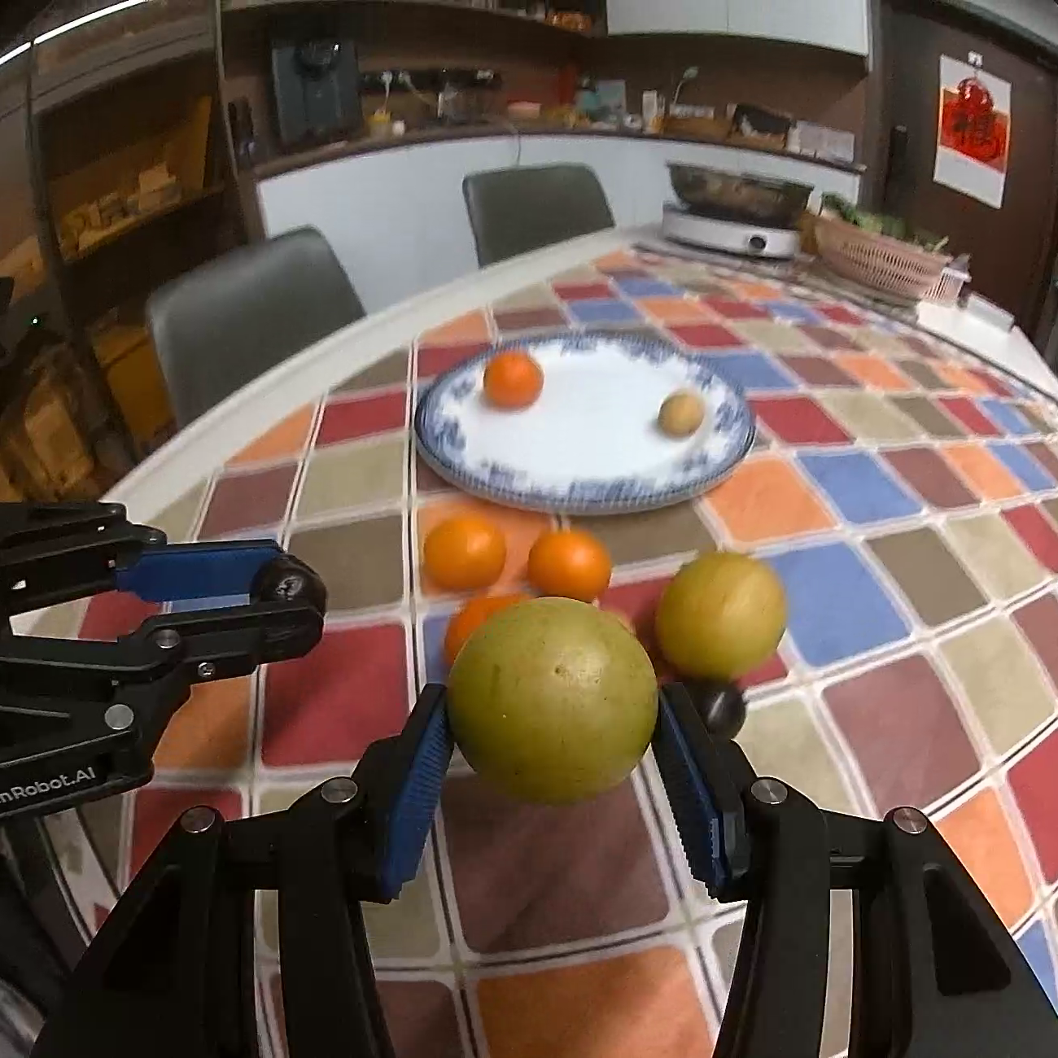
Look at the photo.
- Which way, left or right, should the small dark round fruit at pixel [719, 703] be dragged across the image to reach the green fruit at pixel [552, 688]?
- left
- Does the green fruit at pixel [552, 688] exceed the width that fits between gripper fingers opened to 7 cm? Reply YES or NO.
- NO
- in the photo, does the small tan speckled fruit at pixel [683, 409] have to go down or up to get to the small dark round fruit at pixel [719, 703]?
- down
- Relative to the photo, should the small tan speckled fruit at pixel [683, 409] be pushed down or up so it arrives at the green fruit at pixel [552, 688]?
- down
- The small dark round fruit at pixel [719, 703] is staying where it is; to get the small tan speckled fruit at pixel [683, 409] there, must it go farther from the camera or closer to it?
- closer
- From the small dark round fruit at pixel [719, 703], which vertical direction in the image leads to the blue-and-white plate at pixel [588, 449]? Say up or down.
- up
